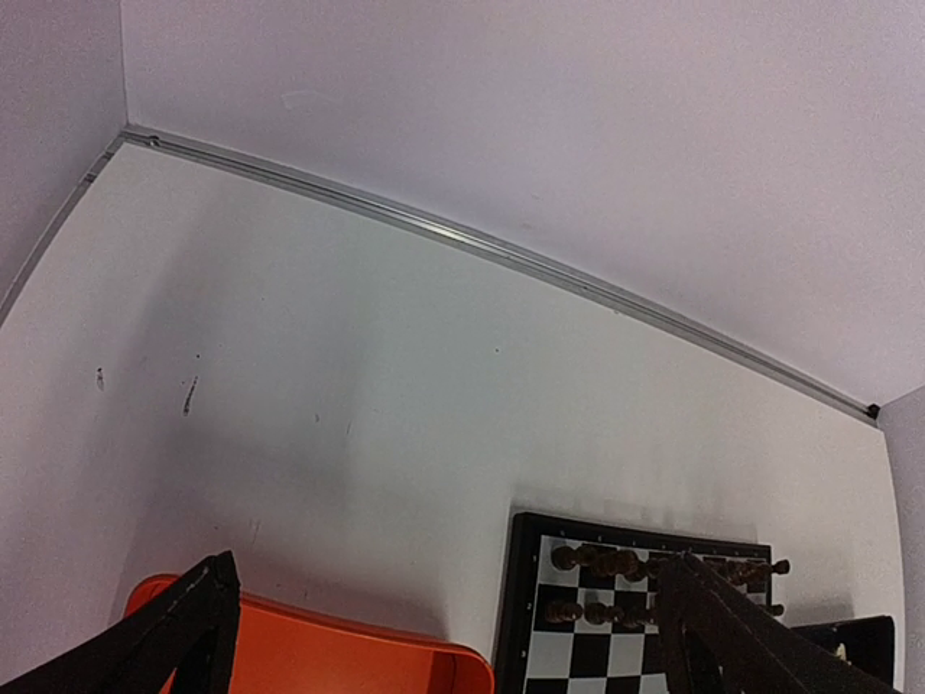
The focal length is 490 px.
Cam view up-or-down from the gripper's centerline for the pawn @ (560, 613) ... down
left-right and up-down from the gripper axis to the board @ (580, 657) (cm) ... 9 to the right; 22 down
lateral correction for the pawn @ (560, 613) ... right
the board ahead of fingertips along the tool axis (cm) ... 9
